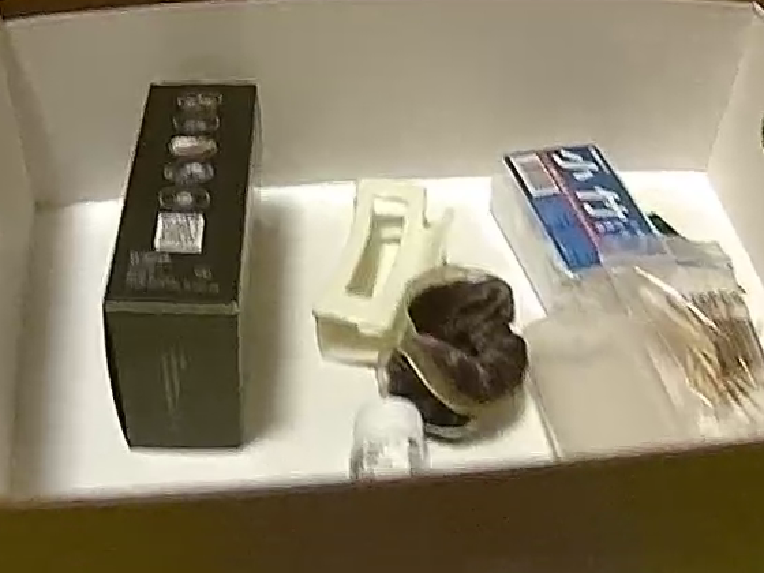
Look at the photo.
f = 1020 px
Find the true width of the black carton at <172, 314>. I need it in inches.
1.7in

